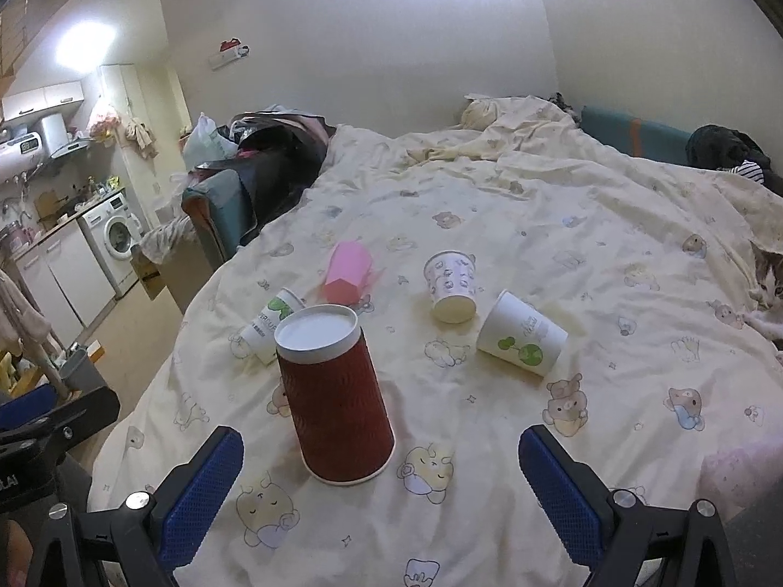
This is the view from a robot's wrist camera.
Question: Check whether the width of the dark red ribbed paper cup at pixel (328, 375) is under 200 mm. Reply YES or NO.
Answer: YES

